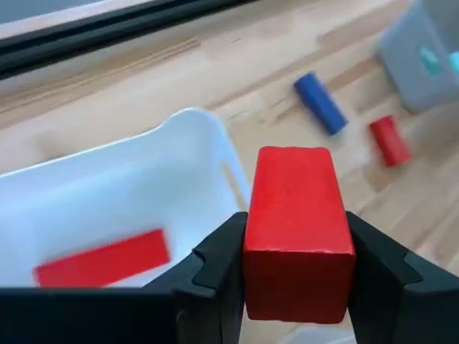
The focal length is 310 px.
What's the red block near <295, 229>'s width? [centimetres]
2.9 cm or so.
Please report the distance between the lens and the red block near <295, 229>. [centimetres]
Around 8.3 cm.
